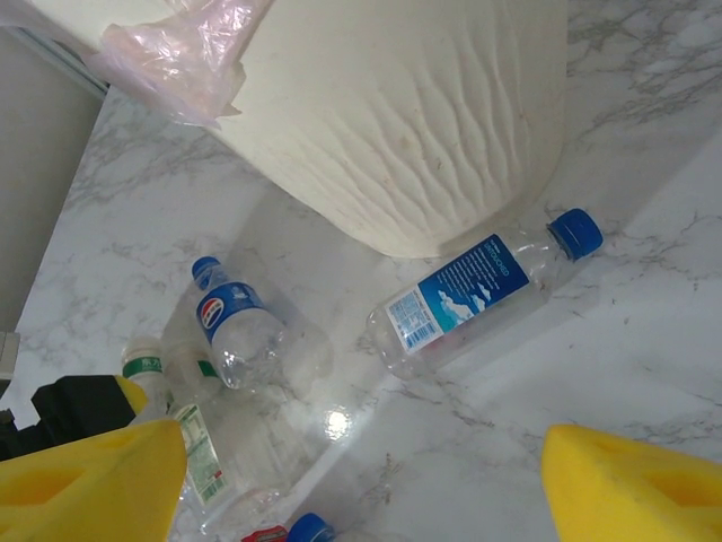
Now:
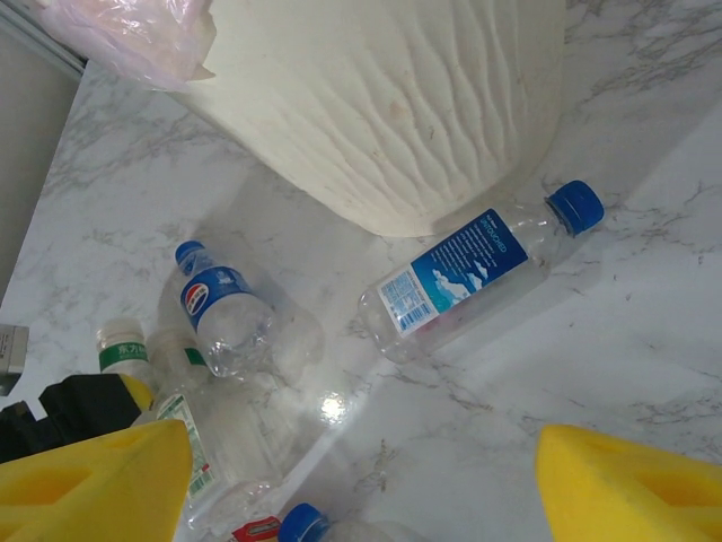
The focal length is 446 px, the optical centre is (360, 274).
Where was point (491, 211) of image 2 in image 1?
[494, 236]
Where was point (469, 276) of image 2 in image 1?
[473, 297]
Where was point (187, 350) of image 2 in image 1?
[200, 363]
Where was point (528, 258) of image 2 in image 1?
[529, 281]
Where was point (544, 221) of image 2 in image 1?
[545, 247]
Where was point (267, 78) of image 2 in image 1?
[289, 116]
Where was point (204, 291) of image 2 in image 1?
[220, 306]
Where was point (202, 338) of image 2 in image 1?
[217, 350]
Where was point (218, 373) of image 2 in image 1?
[231, 384]
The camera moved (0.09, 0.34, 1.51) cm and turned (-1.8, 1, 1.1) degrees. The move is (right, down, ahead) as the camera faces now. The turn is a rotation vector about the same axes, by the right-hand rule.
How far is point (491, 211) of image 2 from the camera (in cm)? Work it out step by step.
In image 1: (494, 236)
Lens distortion: small
With the camera's turn undone = (494, 236) rotated by (1.8, -1, -1.1) degrees = (485, 220)
Disparity in y = 220 − 211 = 9 px, too small to triangulate
Depth ≈ 27.1 cm
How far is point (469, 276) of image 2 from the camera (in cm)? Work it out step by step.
In image 1: (473, 297)
Lens distortion: small
With the camera's turn undone = (473, 297) rotated by (1.8, -1, -1.1) degrees = (465, 281)
Disparity in y = 281 − 276 = 5 px, too small to triangulate
Depth ≈ 26.6 cm
